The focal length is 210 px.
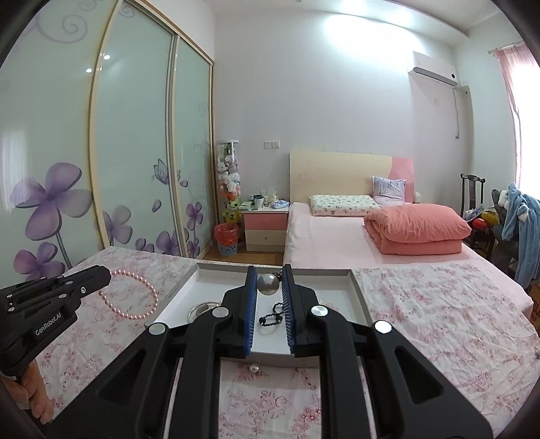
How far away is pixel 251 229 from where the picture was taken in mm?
2143

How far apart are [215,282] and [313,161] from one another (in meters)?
1.98

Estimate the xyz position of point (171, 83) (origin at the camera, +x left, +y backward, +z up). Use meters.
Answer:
(0.801, -1.300, 1.113)

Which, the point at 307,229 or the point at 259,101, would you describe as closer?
the point at 307,229

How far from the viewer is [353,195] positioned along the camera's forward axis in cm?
215.7

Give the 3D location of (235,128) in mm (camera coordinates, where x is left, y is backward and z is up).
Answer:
(393, -2209, 1043)

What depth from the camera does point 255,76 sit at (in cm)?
200.3

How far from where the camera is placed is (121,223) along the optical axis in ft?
3.33

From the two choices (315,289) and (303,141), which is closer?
(315,289)

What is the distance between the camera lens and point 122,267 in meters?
0.45

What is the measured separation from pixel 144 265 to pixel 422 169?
2.82m

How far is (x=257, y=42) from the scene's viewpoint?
6.111ft

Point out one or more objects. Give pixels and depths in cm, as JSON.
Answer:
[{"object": "orange quilt", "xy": [419, 230], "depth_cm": 99.4}, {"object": "tray", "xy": [358, 294], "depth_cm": 32.1}, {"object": "loose pearl earring", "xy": [254, 369], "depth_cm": 21.2}, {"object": "silver pearl earring", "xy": [267, 283], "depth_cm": 11.8}, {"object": "nightstand", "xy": [267, 230], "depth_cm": 211.7}]

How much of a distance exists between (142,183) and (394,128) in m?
2.58

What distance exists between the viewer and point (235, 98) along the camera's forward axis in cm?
210.7

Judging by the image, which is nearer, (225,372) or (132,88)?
(225,372)

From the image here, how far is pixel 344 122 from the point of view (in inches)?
80.21

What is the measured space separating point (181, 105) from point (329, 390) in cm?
199.4
